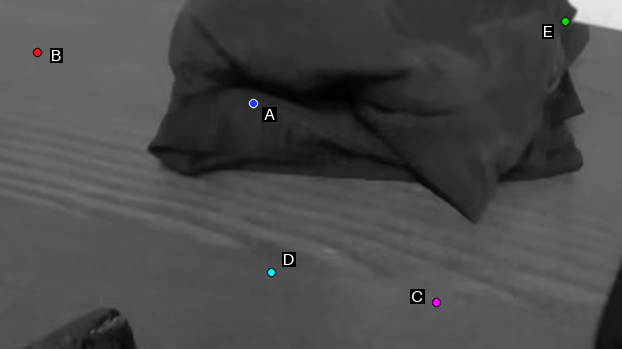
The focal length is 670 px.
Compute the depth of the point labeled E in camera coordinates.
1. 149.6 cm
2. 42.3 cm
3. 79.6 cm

2.

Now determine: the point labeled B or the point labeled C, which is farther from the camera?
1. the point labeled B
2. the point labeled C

1.

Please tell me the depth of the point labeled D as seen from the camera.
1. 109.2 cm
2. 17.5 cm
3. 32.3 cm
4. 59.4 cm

3.

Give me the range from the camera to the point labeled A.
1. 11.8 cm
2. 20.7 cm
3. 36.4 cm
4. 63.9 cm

3.

